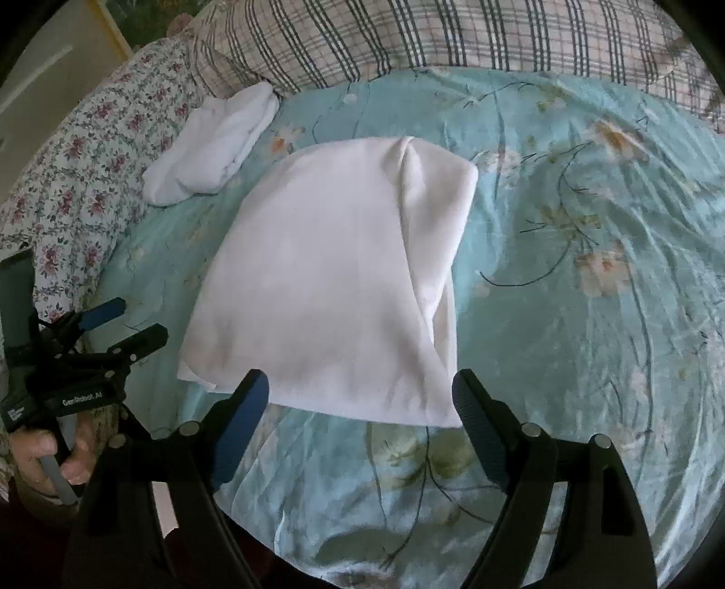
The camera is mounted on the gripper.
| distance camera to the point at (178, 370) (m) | 0.201 |
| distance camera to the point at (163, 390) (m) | 0.261 |
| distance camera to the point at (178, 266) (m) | 0.391 |
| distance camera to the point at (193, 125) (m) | 0.557 |
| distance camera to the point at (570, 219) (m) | 0.206 |
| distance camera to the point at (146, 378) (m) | 0.282 |
